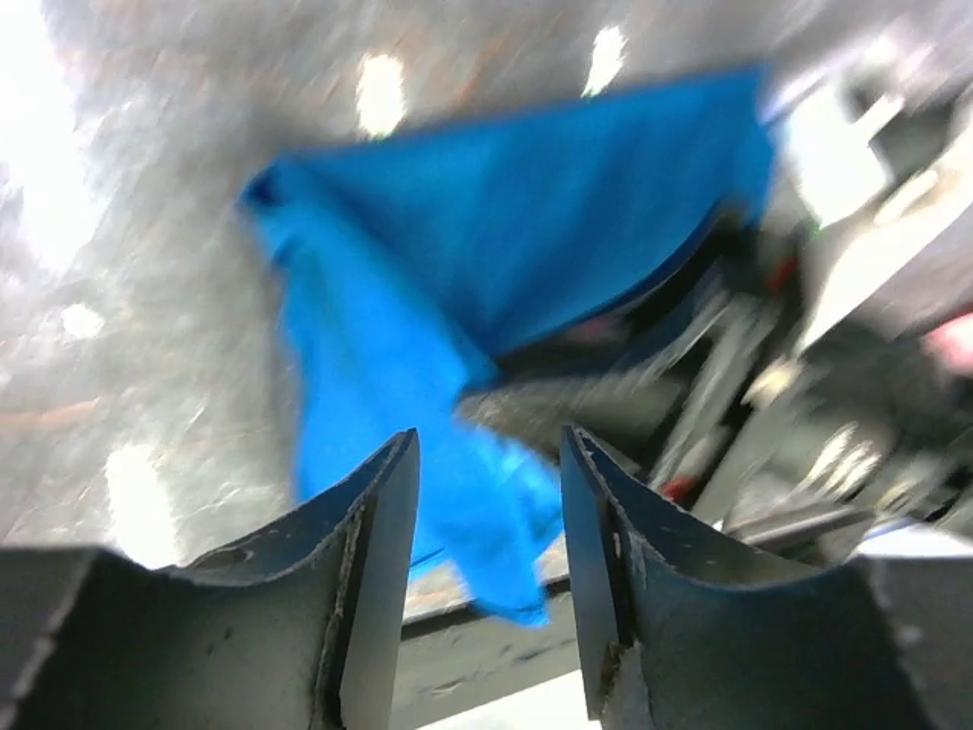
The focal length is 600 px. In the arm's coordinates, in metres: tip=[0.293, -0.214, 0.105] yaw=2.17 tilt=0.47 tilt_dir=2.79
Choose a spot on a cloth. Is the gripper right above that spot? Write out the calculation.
Cloth: at (437, 250)
Spot straight below the gripper: (395, 288)
Error right in the image: about 0.020 m
Error up in the image: about 0.007 m
Image right, in the arm's axes = (cos(yaw), sin(yaw)) = (cos(2.17), sin(2.17)) = (-0.564, 0.826)
Image up, in the arm's axes = (-sin(yaw), cos(yaw)) = (-0.826, -0.564)
Move = error right * image right + error up * image up = 0.020 * (-0.564, 0.826) + 0.007 * (-0.826, -0.564) = (-0.017, 0.013) m
New position = tip + move = (0.293, -0.214) + (-0.017, 0.013) = (0.276, -0.201) m
Distance to move = sqrt((-0.017)^2 + 0.013^2) = 0.021 m
Lined up (within 0.02 m)? 0.021 >= 0.02, so no
